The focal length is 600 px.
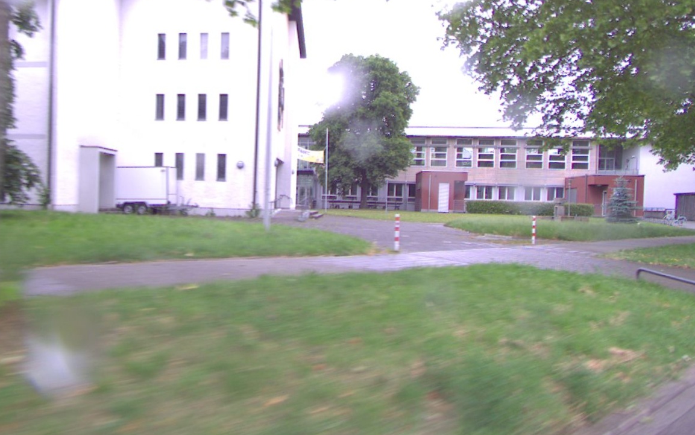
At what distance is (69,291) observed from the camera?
587 centimetres

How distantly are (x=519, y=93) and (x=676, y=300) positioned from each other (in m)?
19.3

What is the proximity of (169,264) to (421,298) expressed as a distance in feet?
14.3

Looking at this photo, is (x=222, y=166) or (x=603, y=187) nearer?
(x=222, y=166)

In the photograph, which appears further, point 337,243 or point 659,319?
point 337,243

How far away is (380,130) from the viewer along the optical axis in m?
56.6

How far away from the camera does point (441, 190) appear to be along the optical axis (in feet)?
197

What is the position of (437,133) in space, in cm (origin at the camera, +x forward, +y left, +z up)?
(6676, -942, 872)

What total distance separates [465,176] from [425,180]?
3.83 m

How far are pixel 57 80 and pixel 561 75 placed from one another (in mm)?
20269

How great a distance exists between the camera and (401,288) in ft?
26.8

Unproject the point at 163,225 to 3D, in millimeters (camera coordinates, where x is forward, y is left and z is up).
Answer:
(16559, 5259, -240)

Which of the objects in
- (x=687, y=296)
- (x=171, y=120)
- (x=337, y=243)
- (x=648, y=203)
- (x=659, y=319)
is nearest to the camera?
(x=659, y=319)

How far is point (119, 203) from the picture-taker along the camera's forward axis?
92.0 feet

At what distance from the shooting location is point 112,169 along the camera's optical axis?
27.6 meters

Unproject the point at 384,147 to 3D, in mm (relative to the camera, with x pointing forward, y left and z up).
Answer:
(55383, -3155, 6081)

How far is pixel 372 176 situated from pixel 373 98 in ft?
23.8

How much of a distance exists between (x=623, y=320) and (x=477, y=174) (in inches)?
2396

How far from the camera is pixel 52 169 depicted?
2343 cm

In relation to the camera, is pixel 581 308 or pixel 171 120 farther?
pixel 171 120

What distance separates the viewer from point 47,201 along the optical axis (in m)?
23.3

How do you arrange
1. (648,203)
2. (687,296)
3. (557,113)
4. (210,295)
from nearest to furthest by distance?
(210,295) → (687,296) → (557,113) → (648,203)

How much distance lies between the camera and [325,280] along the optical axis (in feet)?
26.4
